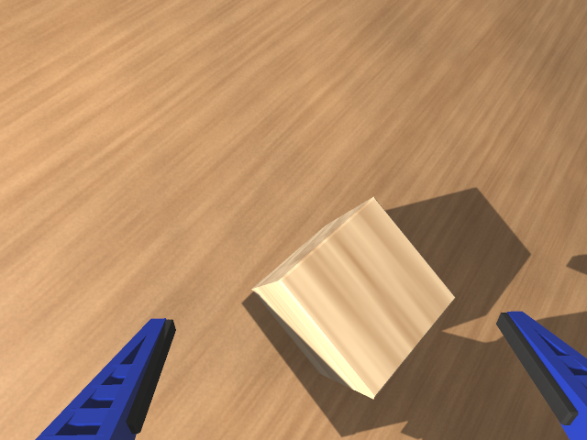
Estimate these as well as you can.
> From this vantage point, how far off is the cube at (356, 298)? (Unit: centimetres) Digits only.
8.1
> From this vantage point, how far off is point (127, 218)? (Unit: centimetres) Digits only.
10.2
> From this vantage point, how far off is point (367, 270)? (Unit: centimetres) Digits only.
8.3
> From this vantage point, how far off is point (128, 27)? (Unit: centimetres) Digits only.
11.7
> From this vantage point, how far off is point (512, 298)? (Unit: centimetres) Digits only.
13.7
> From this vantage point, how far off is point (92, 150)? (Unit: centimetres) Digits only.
10.4
